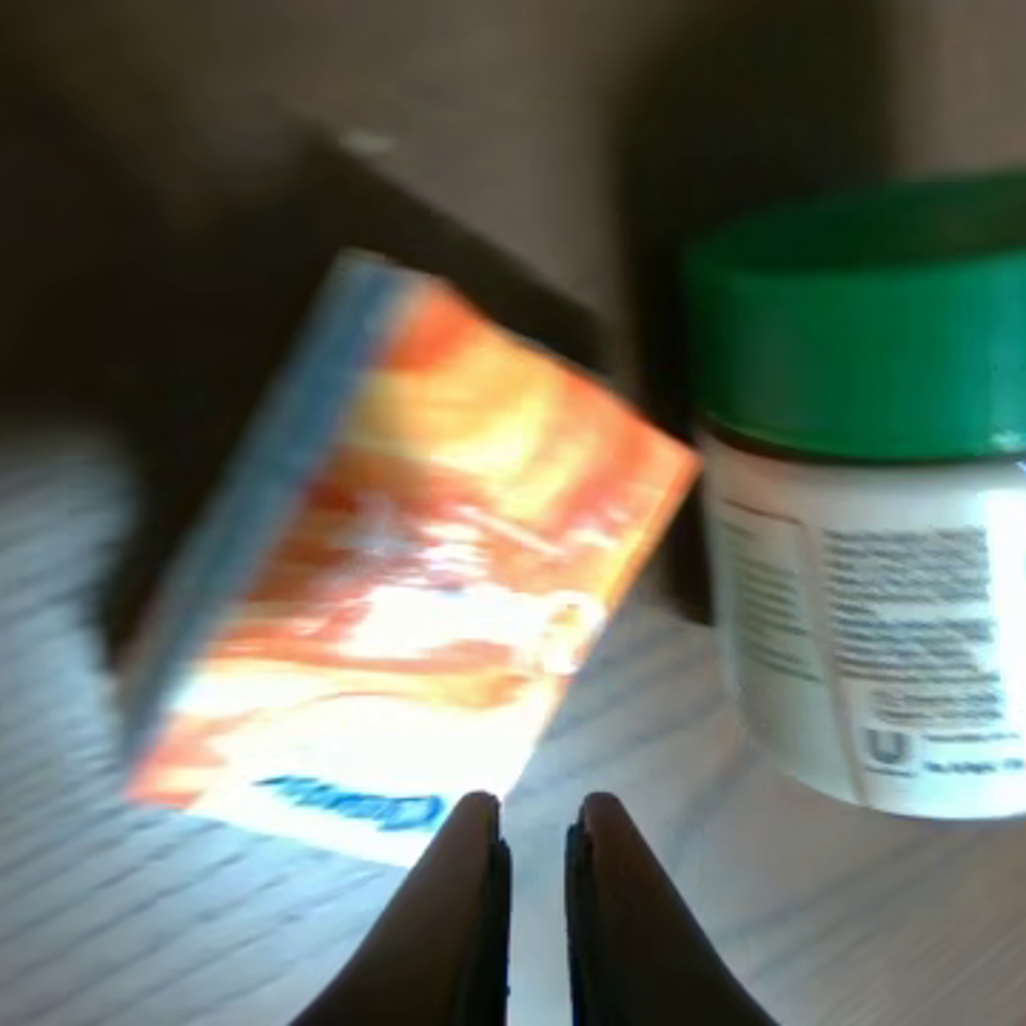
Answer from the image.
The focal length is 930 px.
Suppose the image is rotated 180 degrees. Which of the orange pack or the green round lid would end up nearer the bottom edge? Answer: the green round lid
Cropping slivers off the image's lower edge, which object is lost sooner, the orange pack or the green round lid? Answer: the orange pack
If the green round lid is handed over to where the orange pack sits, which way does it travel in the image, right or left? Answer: left
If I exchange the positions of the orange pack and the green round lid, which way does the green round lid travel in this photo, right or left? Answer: left
